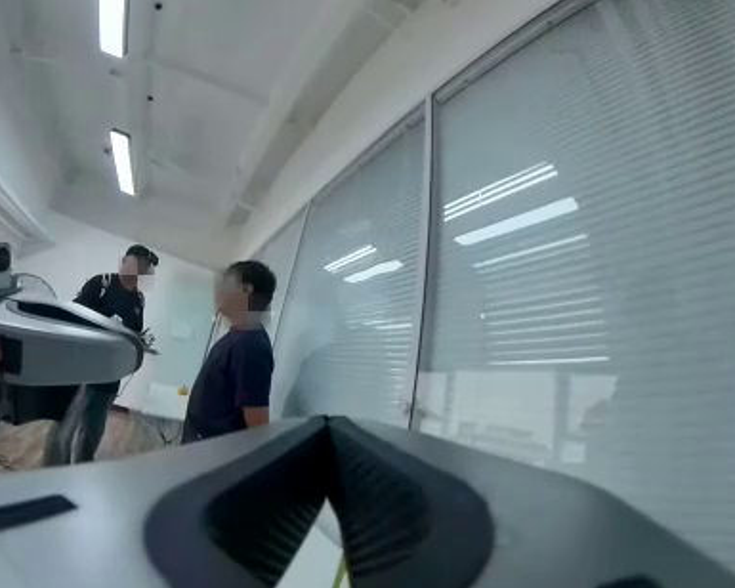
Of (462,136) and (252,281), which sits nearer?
(462,136)

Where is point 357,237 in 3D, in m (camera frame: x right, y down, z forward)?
(-0.042, -0.262, 1.322)

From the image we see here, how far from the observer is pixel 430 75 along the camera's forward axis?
1.218 metres

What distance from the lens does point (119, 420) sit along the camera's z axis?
9.801 ft

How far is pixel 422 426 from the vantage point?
0.717 meters

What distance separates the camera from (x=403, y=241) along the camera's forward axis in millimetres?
1030

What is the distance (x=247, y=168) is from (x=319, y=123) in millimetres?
1184

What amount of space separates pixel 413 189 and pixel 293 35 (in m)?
2.036

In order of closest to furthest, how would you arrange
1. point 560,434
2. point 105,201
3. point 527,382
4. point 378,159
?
point 560,434 < point 527,382 < point 378,159 < point 105,201

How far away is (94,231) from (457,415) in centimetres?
545.4

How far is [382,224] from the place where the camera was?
1.185m

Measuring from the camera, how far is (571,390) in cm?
48.3

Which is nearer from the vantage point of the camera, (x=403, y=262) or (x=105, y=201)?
(x=403, y=262)

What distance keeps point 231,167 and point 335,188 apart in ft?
7.814

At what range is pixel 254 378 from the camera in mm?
1033

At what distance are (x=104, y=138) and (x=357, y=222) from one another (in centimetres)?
390.6

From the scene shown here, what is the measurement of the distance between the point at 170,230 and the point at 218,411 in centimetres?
445.1

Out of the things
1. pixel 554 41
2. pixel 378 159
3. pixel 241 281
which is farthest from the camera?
pixel 378 159

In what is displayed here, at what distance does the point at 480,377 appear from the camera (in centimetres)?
64.9

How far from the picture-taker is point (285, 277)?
1.983 m

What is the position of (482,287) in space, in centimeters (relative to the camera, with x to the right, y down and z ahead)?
(29.4, -1.5, 72.6)

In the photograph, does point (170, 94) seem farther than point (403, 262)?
Yes

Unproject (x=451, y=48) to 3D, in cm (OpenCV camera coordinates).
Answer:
(45.3, -119.9, 113.7)
